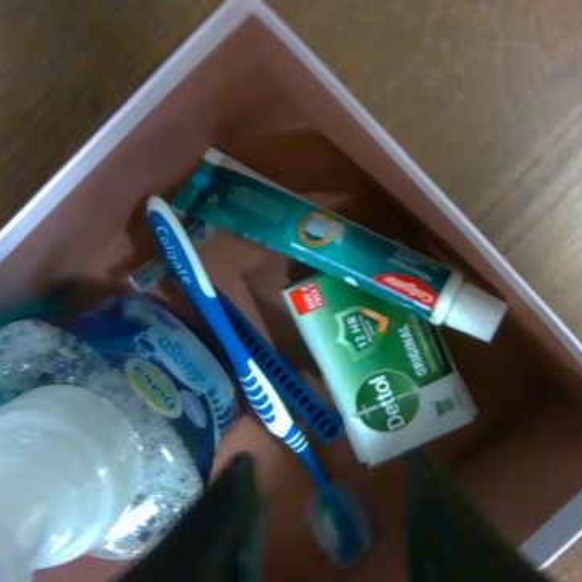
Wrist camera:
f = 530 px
From the fingertips, the distance to the green-and-white plastic toothpaste tube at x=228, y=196 comes to 15.4 centimetres.
The axial distance from the jaws to the green packet at x=404, y=403 is 11.0 centimetres.
The sideways correction needed to align the end effector with the green packet at x=404, y=403 is 3.0 centimetres to the right.
